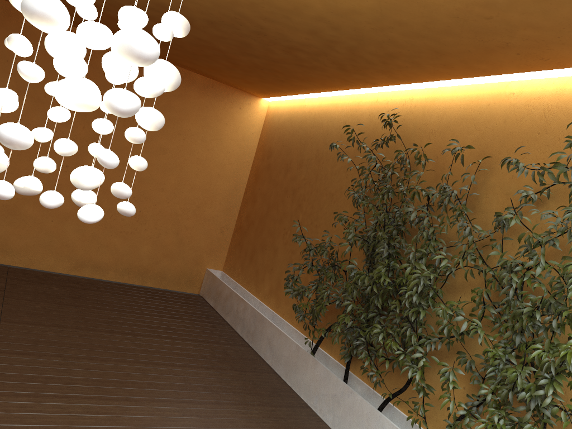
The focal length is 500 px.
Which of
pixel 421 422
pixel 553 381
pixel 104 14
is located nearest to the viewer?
pixel 553 381

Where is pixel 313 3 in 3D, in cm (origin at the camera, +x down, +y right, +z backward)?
(-137, 18, -321)

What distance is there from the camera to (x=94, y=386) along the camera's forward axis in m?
3.66

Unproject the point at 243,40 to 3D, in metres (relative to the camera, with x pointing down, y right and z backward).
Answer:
(-1.58, -0.39, -4.51)

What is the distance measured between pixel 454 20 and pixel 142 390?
337cm

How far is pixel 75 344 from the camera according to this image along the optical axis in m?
4.28

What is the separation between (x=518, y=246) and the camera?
3.26 meters

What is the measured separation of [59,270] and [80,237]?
1.60ft

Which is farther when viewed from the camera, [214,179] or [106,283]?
[214,179]

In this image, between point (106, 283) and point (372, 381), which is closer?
point (372, 381)

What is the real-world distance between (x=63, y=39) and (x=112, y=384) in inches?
108

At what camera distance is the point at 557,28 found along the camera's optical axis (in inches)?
103

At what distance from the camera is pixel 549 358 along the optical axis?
9.57 ft

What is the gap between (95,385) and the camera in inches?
145

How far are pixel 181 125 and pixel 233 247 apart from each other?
1876mm

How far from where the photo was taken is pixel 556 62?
10.1ft

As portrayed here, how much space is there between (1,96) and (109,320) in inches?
153

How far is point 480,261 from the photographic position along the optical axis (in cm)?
323

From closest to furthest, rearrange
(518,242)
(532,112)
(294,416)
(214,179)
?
(518,242) < (532,112) < (294,416) < (214,179)

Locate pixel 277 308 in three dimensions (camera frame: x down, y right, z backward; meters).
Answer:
(1.08, -0.09, -5.73)

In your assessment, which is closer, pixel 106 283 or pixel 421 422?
pixel 421 422

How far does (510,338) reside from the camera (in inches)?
125

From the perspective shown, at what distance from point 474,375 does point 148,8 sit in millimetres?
3909
